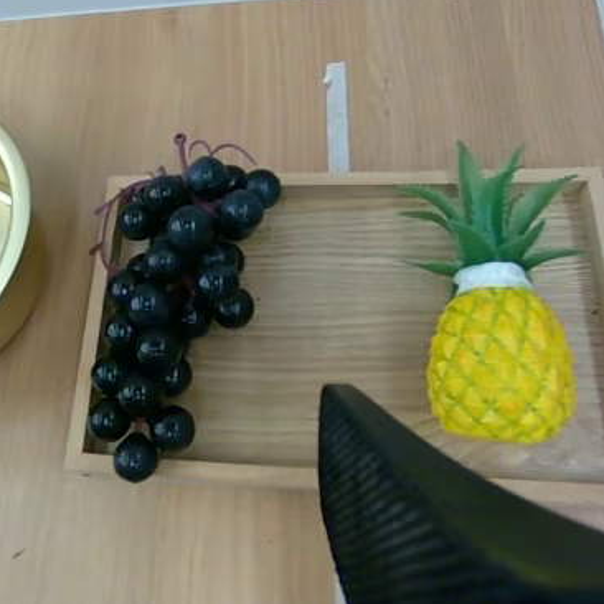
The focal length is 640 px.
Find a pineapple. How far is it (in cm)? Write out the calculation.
Location: (499, 367)
Opposite edges: (486, 178), (510, 441)
Span in pixels = √((510 - 486)² + (441 - 178)²) = 264 px
Real span ≈ 11.0 cm
Distance = focal length · real span / span in pixels = 640 · 11.0 / 264 = 26.7 cm
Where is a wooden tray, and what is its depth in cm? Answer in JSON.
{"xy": [345, 314], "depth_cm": 32.6}
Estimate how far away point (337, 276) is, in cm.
33.5
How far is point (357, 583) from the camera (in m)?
0.092
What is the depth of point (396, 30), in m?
0.404
